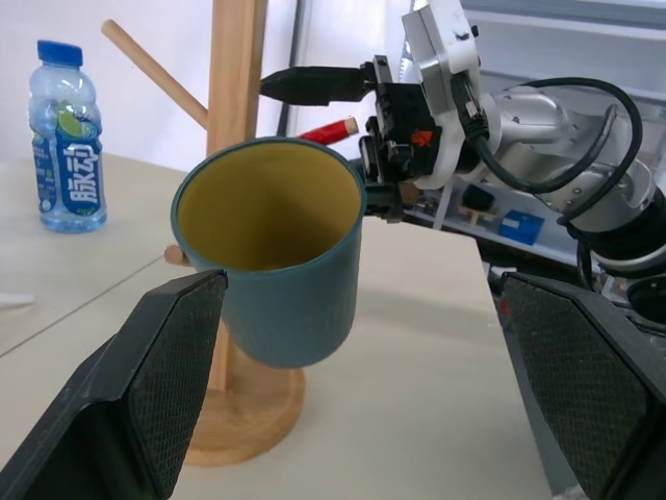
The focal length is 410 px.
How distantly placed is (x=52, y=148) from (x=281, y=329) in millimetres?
446

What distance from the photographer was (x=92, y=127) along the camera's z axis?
49.0 cm

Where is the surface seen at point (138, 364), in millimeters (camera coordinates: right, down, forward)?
(-29, 17, 61)

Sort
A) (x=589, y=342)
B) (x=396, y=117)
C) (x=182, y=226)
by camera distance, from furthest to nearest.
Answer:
1. (x=396, y=117)
2. (x=182, y=226)
3. (x=589, y=342)

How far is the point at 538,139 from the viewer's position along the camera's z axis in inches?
11.27

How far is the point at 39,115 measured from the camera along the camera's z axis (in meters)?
0.47

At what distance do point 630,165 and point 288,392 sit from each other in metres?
0.29

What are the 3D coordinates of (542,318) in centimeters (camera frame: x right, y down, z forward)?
(4.4, 1.4, 8.5)

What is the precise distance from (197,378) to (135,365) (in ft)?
0.08

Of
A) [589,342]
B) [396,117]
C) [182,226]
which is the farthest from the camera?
[396,117]

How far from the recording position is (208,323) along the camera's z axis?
0.09 m

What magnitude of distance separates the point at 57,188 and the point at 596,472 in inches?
22.81

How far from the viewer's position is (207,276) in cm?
9.6

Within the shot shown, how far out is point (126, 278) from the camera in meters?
0.43

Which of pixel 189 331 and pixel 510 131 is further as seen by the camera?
pixel 510 131

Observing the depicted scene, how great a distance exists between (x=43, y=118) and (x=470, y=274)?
57.8 centimetres

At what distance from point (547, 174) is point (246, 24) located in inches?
8.94

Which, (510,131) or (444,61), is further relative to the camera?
(510,131)

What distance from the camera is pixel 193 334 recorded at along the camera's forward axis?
0.265 feet

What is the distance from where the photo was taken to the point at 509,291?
0.10 m

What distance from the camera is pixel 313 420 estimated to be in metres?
0.30

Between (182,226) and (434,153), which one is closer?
(182,226)

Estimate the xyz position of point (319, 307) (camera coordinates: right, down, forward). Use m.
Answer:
(-0.005, 0.024, 0.184)
